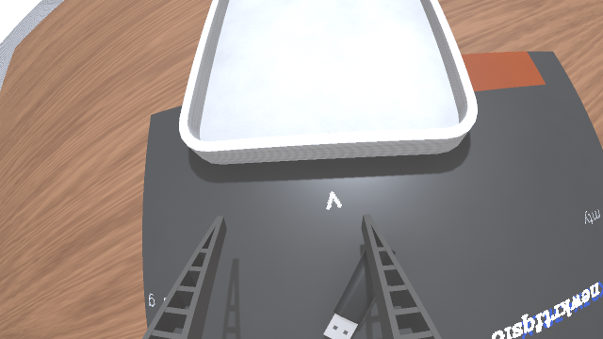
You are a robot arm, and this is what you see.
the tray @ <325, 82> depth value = 17.1 centimeters
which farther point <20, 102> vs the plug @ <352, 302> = point <20, 102>
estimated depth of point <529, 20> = 17.2 centimeters
